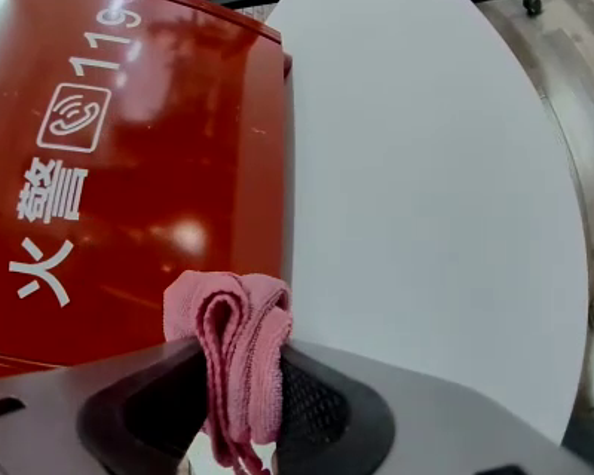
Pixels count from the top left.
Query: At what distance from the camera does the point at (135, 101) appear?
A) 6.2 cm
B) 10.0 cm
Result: B
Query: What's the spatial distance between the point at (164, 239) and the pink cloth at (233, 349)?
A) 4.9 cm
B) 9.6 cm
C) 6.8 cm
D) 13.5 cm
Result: C
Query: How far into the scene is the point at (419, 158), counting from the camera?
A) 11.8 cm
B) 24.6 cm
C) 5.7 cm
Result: A
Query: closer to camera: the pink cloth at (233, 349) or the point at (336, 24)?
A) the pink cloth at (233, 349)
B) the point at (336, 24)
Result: A
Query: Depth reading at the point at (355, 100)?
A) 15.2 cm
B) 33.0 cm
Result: A
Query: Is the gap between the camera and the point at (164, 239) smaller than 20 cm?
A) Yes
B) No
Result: A
